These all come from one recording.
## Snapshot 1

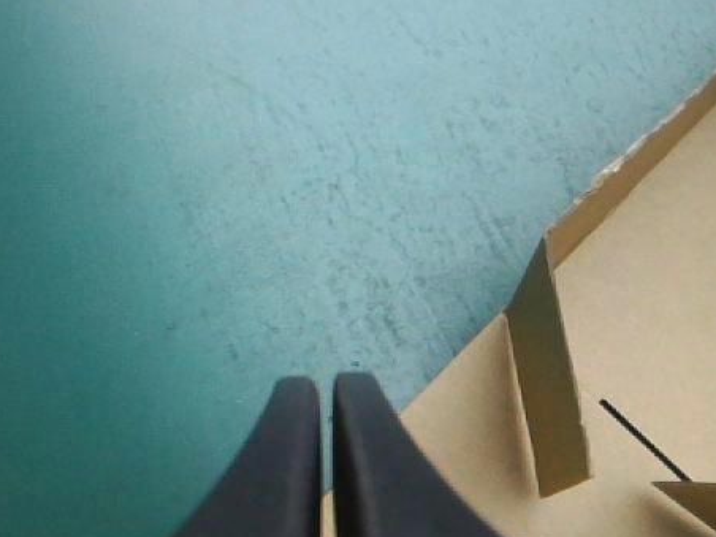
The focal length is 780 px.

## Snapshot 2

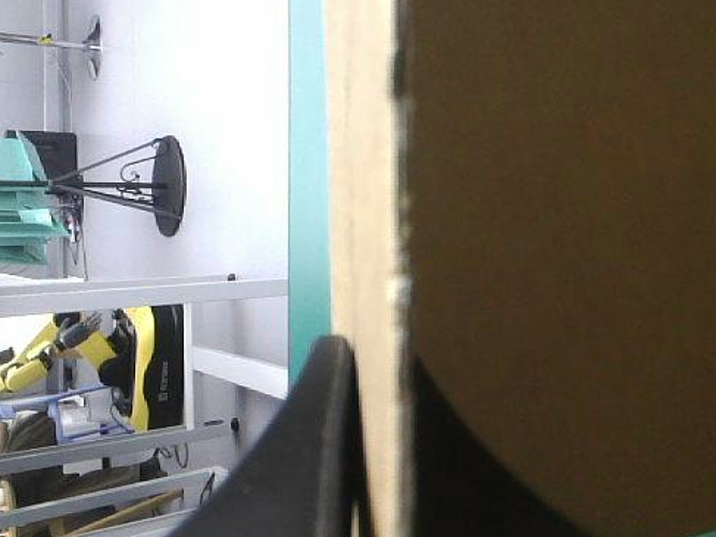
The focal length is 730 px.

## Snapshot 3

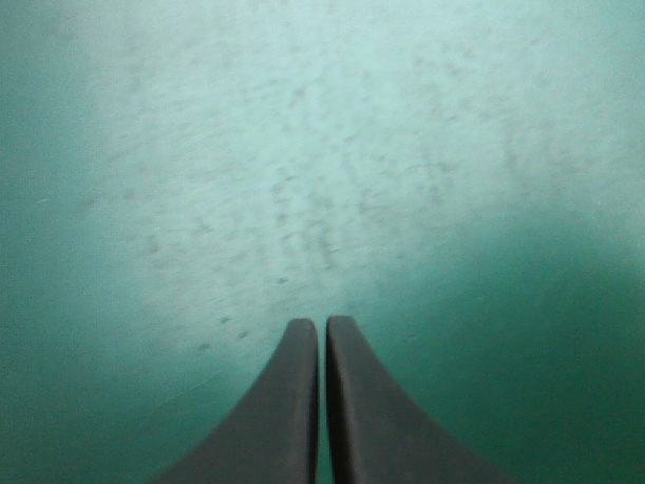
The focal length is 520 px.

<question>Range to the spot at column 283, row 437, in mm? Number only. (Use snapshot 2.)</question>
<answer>88</answer>
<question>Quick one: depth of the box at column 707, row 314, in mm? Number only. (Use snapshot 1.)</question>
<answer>373</answer>
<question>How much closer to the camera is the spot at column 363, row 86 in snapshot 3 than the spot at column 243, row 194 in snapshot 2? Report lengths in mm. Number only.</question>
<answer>2107</answer>
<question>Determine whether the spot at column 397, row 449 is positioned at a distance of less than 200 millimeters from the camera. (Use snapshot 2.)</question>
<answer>yes</answer>
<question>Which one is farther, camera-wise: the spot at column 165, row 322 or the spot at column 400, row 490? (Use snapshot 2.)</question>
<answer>spot at column 165, row 322</answer>
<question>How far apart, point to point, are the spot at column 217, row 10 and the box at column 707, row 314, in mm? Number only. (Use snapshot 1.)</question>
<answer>295</answer>
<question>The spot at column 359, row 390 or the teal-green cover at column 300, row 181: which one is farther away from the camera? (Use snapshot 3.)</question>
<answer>teal-green cover at column 300, row 181</answer>
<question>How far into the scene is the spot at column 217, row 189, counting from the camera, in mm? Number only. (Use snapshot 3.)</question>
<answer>231</answer>
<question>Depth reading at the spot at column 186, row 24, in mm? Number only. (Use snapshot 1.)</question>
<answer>424</answer>
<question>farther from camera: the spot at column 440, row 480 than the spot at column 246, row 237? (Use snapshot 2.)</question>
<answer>no</answer>
